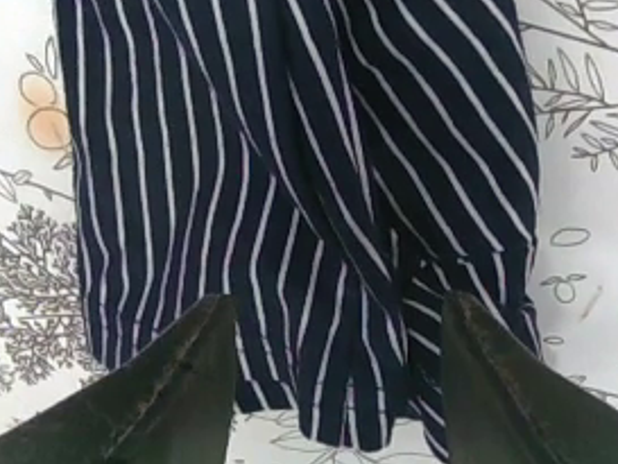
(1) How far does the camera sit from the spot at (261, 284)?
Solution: 18.7 cm.
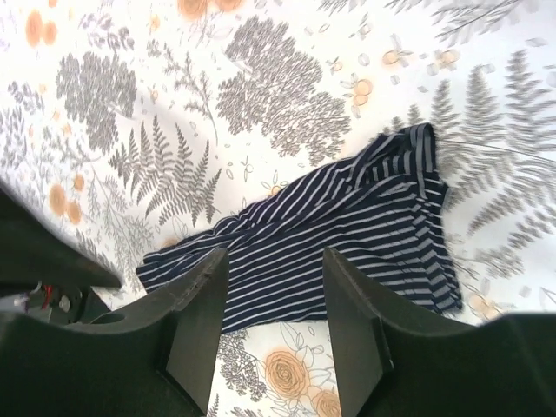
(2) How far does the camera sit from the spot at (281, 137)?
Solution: 25.8 cm.
